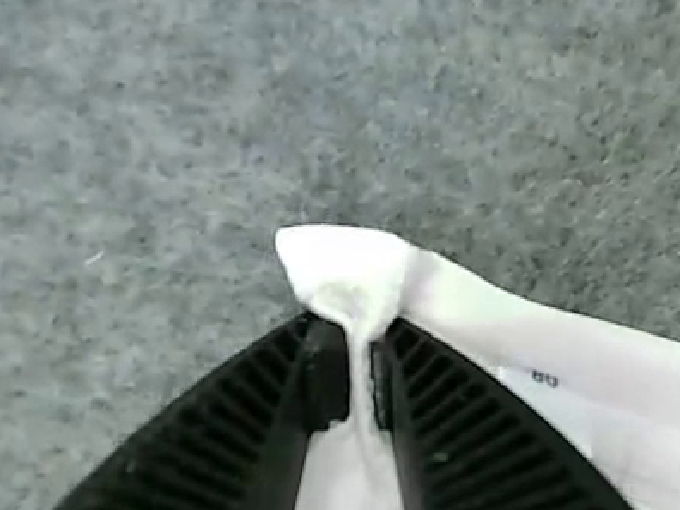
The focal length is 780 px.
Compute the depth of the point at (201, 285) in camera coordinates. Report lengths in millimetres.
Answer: About 119 millimetres.
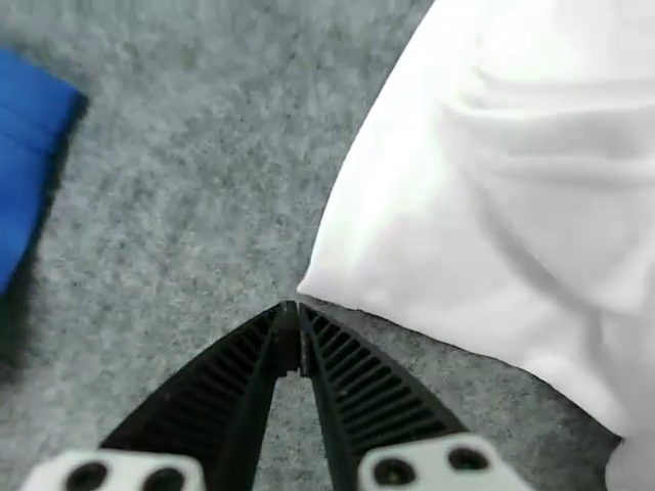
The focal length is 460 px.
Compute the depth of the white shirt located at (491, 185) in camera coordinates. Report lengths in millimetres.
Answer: About 130 millimetres.
